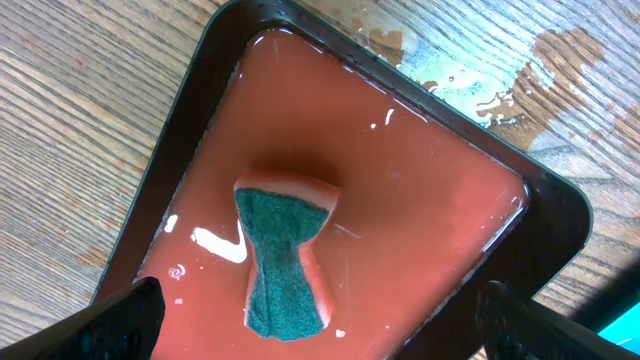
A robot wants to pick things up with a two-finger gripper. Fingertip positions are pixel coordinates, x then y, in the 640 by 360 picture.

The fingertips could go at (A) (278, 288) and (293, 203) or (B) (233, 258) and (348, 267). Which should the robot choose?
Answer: B

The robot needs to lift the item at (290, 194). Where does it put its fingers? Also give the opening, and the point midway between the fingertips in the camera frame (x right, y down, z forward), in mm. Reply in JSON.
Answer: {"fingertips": [[237, 246], [334, 249]], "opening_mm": 58, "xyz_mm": [-21, 40, 192]}

